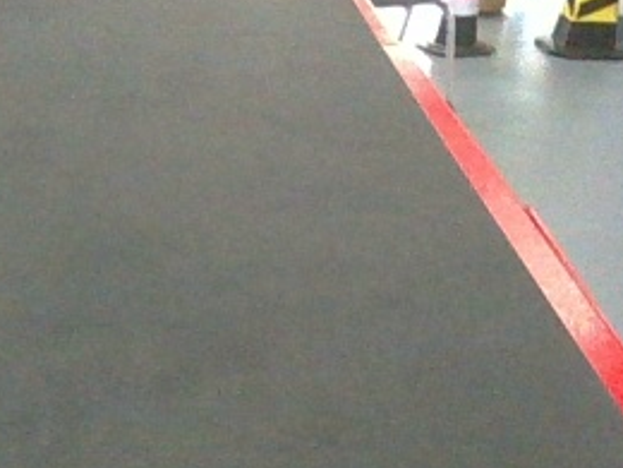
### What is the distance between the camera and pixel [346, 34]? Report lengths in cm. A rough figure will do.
119 centimeters.

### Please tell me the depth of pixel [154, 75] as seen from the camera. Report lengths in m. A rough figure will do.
1.02 meters.

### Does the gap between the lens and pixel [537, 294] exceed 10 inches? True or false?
True.

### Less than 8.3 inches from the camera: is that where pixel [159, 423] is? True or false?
False.

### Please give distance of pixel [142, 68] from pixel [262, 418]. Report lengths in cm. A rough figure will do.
63 centimeters.

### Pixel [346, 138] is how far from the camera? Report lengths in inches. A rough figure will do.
35 inches.

